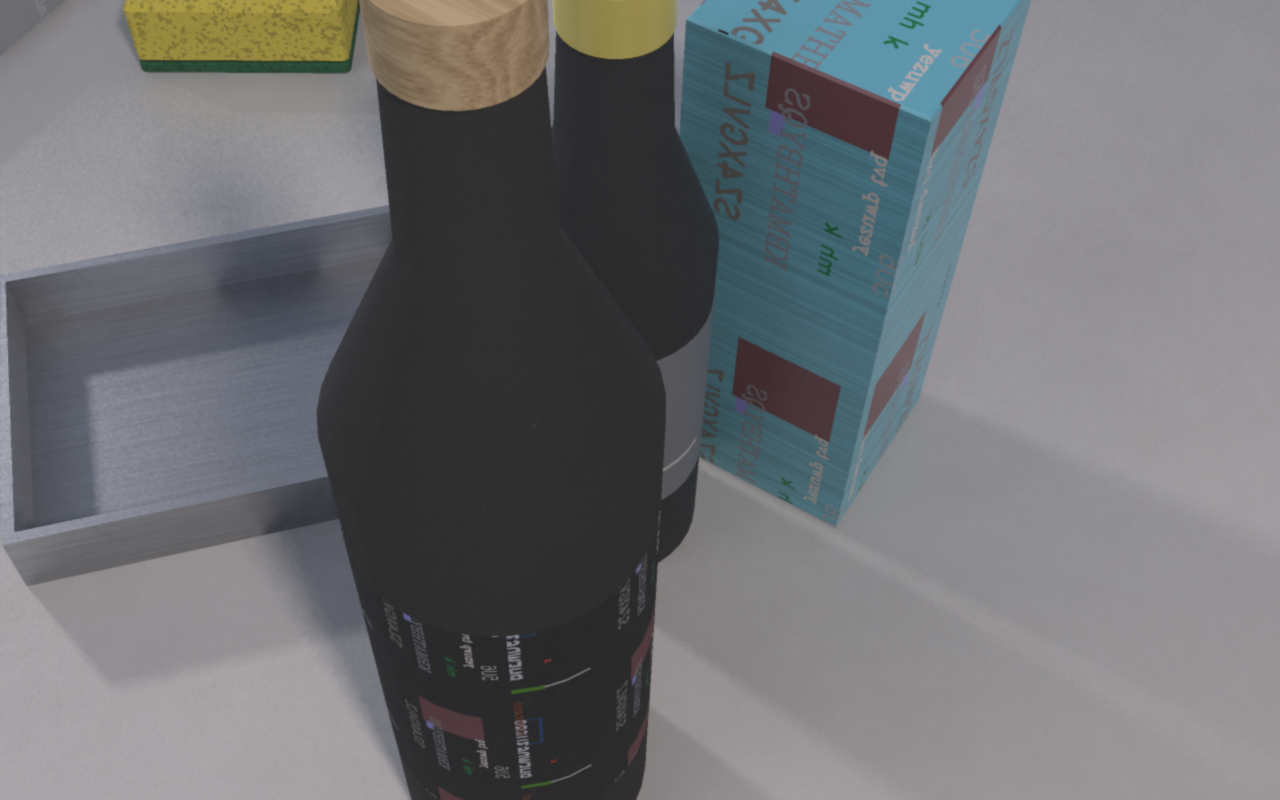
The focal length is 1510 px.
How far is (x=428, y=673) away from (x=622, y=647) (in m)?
0.05

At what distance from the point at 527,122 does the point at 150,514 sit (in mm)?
296

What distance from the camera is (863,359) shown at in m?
0.46

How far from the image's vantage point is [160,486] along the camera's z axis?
0.53m

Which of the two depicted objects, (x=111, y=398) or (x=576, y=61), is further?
(x=111, y=398)

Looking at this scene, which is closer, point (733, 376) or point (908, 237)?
point (908, 237)

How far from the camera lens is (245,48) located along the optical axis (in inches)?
25.80

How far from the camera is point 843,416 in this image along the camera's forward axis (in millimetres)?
483

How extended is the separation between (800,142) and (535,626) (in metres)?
0.16

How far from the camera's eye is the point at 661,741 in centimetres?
48.1

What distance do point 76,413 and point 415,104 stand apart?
0.35 m

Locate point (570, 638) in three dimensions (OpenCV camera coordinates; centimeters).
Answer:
(-1.6, 5.4, 34.4)

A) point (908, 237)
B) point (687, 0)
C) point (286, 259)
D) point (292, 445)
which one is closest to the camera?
point (908, 237)

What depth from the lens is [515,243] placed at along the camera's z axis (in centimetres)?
26.9

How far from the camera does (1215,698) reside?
1.622ft

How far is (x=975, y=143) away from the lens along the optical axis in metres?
0.44

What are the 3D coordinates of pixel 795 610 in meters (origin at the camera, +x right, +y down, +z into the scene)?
(0.053, 0.071, 0.511)
